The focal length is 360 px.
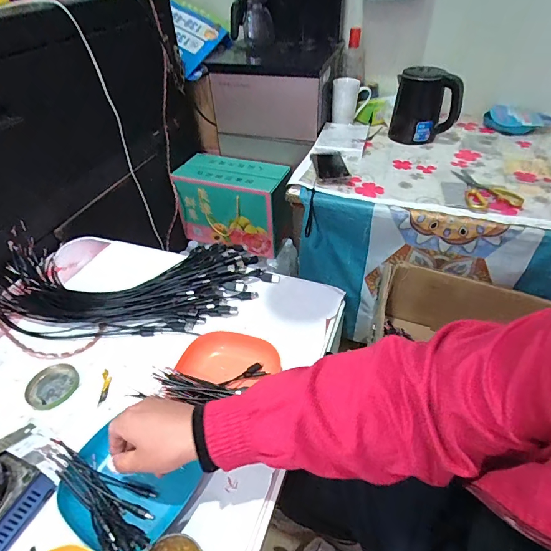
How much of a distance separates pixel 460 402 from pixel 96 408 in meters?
0.44

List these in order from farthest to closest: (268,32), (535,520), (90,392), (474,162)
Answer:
1. (268,32)
2. (474,162)
3. (90,392)
4. (535,520)

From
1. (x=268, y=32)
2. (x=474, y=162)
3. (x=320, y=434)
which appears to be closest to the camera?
(x=320, y=434)

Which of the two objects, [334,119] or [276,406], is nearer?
[276,406]

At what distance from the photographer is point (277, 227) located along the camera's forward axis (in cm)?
114.5

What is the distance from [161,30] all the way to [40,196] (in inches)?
20.13

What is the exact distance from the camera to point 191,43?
3.560ft

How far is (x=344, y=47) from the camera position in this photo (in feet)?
3.43

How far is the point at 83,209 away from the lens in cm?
80.2

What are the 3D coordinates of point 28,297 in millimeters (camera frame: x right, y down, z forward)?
(-424, 37, 625)

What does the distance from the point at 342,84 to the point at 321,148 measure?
244mm

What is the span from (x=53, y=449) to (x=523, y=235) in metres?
0.84

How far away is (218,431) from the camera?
0.33 m

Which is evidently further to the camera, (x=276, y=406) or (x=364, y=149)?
(x=364, y=149)

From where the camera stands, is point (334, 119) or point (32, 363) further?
point (334, 119)

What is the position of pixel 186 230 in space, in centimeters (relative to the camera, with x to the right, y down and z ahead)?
(-28.7, -14.6, 117.2)

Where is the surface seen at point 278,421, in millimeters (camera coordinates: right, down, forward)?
(3, 132, 329)

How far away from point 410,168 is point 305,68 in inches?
19.34

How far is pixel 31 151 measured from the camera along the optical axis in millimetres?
677

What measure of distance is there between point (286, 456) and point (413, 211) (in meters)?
0.59

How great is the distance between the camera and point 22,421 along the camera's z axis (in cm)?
47.9

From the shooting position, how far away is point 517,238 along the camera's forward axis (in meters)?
0.71

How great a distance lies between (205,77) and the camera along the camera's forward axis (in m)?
1.03
